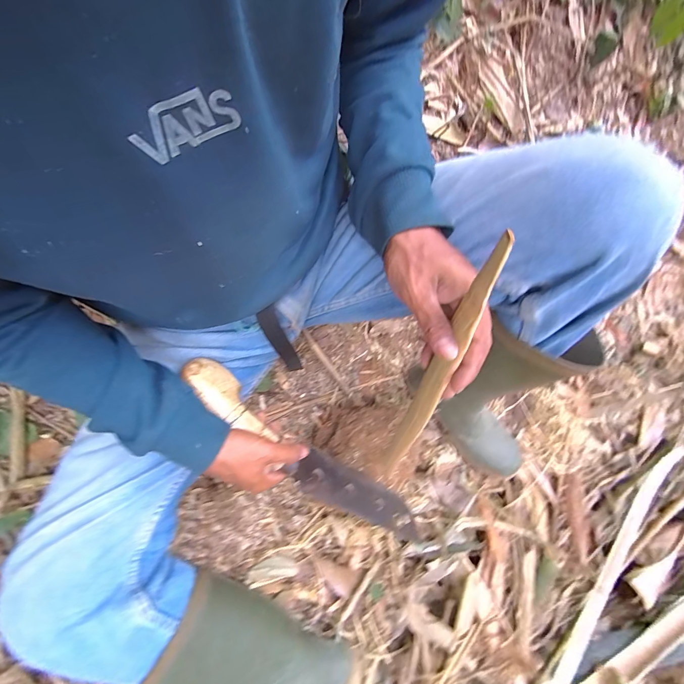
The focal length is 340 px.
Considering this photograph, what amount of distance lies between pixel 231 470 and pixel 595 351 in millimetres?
398

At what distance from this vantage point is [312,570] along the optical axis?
55.3 cm

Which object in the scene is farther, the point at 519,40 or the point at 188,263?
the point at 519,40

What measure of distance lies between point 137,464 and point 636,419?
2.978ft

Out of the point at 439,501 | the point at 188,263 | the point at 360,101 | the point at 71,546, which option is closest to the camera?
the point at 188,263

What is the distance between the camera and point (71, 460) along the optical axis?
0.381m

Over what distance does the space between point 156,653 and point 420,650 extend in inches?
15.94

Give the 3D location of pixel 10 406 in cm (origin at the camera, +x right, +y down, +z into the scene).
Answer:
(-47.1, 9.2, 47.8)

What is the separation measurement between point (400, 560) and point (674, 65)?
4.674ft

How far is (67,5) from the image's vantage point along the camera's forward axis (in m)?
0.128

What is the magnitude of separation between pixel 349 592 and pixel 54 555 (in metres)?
0.426

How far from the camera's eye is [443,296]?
10.43 inches

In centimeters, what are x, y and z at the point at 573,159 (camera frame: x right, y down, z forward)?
(16.4, -12.9, 23.8)

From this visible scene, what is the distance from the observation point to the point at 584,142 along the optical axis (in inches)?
9.57

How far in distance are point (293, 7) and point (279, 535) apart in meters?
0.606

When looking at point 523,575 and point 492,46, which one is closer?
point 523,575

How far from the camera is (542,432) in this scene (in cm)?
62.2

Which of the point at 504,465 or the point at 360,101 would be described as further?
the point at 504,465

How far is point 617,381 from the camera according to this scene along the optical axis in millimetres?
730

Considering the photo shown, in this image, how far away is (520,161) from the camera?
265mm

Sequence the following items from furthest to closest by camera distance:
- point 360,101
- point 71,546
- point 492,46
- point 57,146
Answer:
point 492,46, point 71,546, point 360,101, point 57,146

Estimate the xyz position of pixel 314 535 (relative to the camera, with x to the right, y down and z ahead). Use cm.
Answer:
(-4.4, 31.6, 55.0)

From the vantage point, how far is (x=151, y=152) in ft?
0.601
